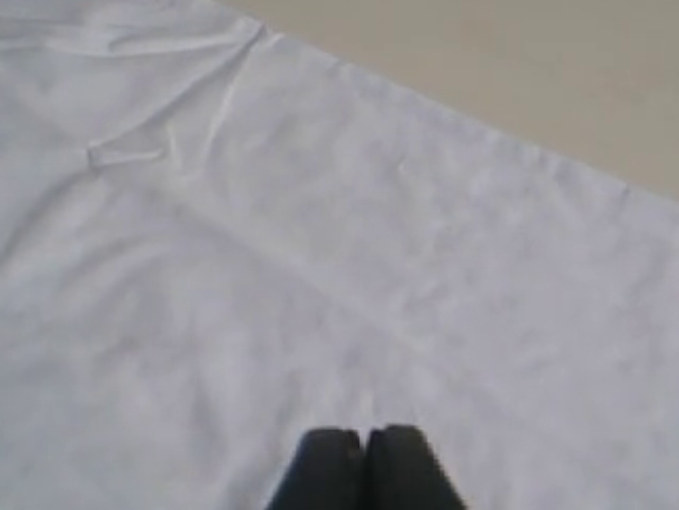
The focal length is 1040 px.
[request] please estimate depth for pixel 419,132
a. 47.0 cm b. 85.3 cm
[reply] a.
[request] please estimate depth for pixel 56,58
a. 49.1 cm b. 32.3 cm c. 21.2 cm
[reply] a.
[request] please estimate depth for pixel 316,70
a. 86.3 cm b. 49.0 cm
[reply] b.
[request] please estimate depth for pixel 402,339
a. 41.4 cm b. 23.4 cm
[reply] a.
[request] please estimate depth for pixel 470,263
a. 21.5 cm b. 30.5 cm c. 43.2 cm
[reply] c.
